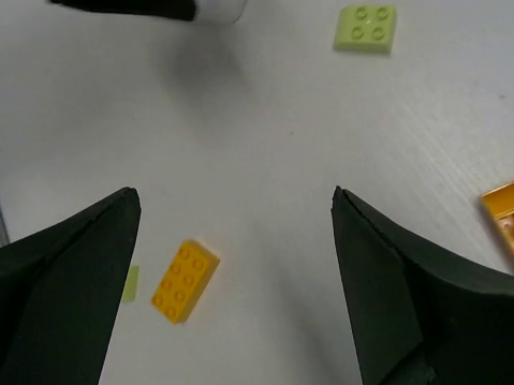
<question>If the robot grabbed at the view's centre and missed the lime green lego at [366, 27], which way should the next attempt move, right or left?</question>
<answer>right</answer>
<question>Told to pick the object farther left in the photo, which should the robot choose: the lime green lego at [366, 27] or the orange lego at [182, 284]?</question>
<answer>the orange lego</answer>
